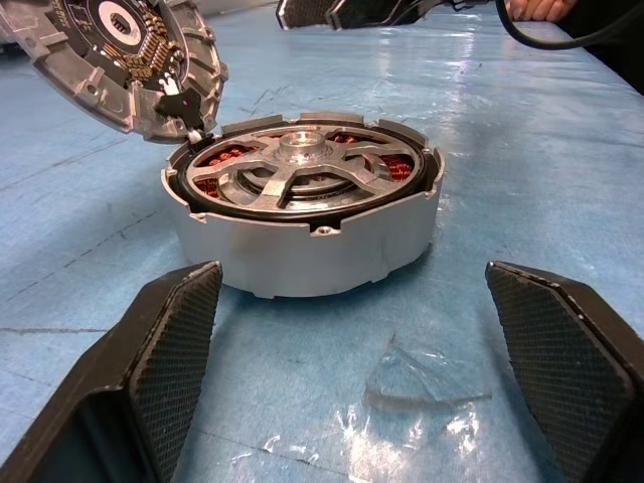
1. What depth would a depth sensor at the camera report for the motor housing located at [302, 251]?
Somewhere near 4.1 inches.
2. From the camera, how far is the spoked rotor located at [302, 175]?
The spoked rotor located at [302, 175] sits about 5.0 inches away.
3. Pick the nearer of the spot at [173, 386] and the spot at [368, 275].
The spot at [173, 386], I think.
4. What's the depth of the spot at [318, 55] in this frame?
Roughly 17.3 inches from the viewpoint.
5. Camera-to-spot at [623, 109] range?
The camera is 10.7 inches from the spot at [623, 109].
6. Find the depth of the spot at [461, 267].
Roughly 5.4 inches.
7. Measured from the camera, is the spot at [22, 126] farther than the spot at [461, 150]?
Yes.
